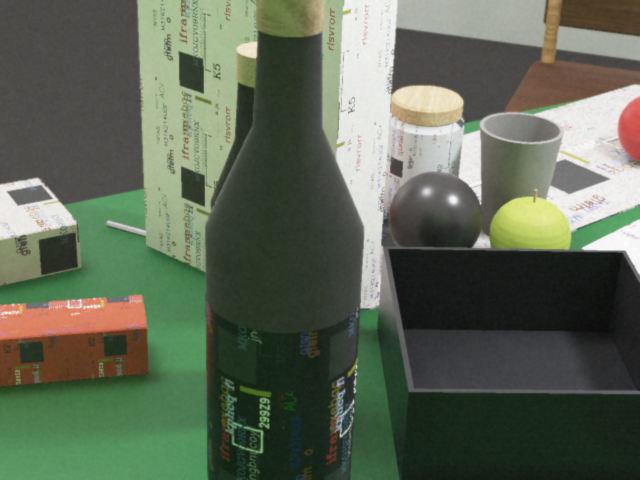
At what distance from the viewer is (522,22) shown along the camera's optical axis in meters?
4.13

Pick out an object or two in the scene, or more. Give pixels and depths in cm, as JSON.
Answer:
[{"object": "cup", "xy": [515, 159], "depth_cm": 92.0}, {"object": "jar", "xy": [422, 135], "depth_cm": 93.3}]

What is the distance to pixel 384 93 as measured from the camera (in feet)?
2.60

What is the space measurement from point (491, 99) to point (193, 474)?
3078 mm

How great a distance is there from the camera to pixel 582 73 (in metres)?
2.48

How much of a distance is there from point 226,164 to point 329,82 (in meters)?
0.11

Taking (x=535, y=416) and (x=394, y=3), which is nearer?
(x=535, y=416)

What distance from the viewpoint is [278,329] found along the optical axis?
1.785ft

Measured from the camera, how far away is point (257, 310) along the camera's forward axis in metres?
0.54

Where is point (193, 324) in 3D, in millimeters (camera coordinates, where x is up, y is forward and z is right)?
(-60, 835, -89)

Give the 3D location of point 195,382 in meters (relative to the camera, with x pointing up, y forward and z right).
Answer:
(-0.093, 0.771, -0.081)

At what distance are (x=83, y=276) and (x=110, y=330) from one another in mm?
145

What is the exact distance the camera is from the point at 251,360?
55.5 centimetres

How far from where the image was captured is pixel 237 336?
55.3 centimetres

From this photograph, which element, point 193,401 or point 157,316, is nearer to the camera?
point 193,401

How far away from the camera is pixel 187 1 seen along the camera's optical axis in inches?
31.94

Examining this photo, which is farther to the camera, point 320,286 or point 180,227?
point 180,227

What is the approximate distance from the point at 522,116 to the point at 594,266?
195mm
